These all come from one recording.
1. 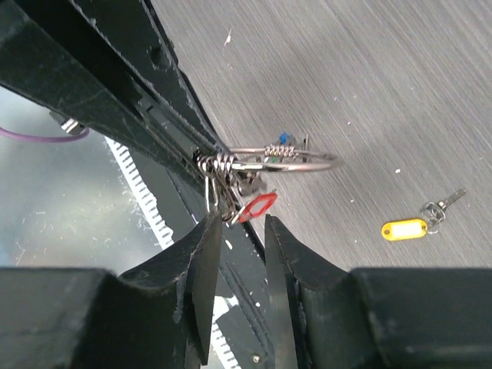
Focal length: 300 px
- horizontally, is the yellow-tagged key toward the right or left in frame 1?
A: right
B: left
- A
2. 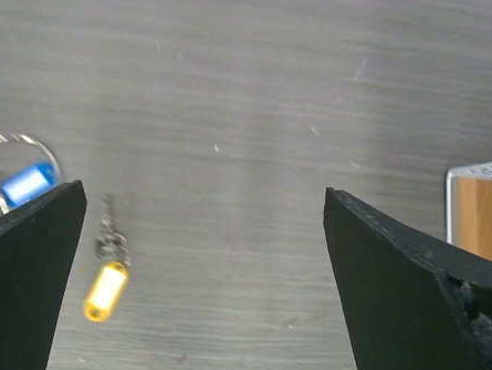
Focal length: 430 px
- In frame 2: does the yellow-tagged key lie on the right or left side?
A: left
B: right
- A
